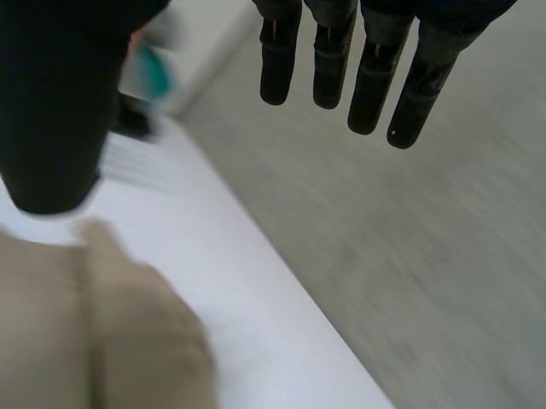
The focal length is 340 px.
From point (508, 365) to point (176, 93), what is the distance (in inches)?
34.60

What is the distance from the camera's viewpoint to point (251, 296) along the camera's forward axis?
474 mm

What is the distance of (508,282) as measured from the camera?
497 mm

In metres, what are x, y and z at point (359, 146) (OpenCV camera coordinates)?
(0.173, -0.108, 0.649)

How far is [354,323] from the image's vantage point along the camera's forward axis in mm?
597

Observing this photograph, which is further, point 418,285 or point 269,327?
point 418,285

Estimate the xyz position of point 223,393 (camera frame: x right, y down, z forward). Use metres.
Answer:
(-0.042, 0.173, 0.301)

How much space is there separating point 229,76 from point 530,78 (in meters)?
0.620

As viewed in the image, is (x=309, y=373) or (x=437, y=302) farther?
(x=437, y=302)

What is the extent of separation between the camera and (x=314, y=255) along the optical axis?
657mm

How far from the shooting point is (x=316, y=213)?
26.38 inches

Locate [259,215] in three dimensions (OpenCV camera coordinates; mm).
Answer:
(-22, 29, 734)

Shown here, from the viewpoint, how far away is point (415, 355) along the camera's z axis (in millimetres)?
541

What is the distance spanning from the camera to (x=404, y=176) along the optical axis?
0.599 m

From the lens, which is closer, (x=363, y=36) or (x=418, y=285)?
(x=418, y=285)

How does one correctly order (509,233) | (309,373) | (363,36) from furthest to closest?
(363,36), (509,233), (309,373)

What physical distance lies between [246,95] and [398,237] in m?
0.483

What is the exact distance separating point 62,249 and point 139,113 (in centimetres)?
36.1

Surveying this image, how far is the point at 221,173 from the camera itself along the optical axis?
2.644 feet

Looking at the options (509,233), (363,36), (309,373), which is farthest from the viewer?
(363,36)

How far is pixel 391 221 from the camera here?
59.7 cm

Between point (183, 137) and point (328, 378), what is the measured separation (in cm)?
63.0

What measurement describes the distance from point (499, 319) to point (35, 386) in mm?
569
